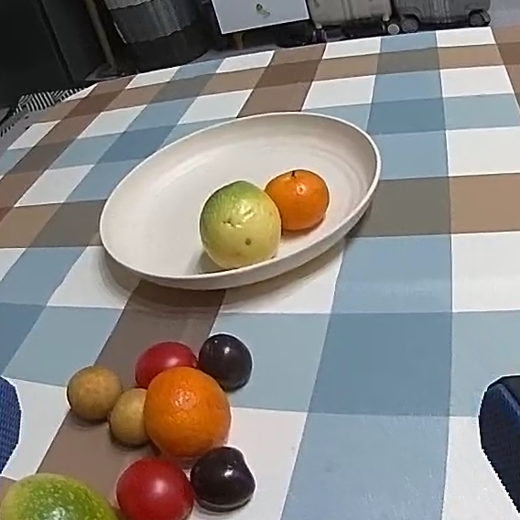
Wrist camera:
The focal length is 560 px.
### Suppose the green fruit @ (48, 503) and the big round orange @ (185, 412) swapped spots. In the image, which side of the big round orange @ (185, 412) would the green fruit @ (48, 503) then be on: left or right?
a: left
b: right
b: right

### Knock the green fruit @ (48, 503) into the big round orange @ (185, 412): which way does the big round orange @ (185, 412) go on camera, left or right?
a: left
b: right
b: right

